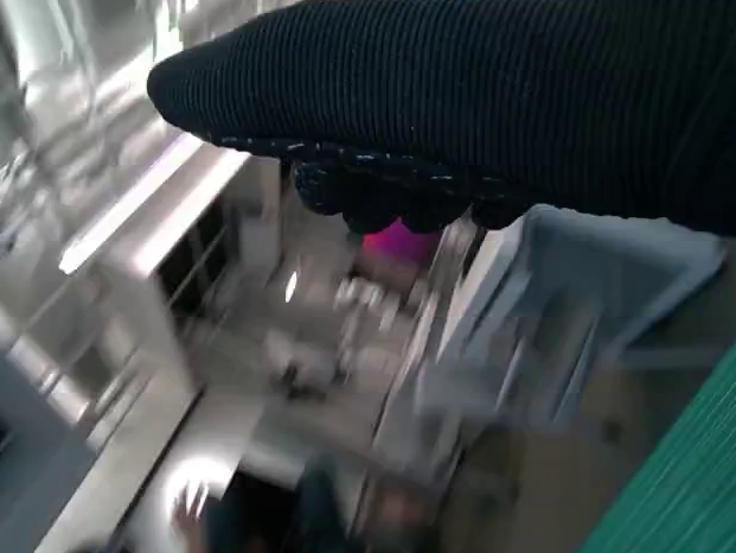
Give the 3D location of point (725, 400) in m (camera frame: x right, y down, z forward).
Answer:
(0.293, 0.101, 0.387)

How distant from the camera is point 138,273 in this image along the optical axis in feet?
10.05

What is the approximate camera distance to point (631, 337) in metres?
1.90

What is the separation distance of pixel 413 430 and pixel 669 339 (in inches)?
70.15

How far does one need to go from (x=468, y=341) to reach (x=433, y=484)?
8.714ft

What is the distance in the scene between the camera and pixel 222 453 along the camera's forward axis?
4085mm

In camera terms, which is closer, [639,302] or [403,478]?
[639,302]

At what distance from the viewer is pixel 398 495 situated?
153.58 inches

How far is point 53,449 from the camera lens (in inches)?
119.13

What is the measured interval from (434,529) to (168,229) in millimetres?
3017

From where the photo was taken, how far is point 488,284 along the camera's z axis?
4.918 ft

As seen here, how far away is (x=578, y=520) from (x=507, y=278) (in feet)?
3.50

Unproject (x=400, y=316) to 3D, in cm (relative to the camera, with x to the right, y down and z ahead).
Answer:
(27.7, 34.2, 412.4)

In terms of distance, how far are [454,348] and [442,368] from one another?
89mm

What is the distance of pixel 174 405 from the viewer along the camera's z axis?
4241 millimetres

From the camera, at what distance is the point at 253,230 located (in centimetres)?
449.2

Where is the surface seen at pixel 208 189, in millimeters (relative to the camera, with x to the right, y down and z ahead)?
(-1162, -633, 3461)

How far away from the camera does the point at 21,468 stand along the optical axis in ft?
9.67

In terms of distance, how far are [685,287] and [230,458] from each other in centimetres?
365.6
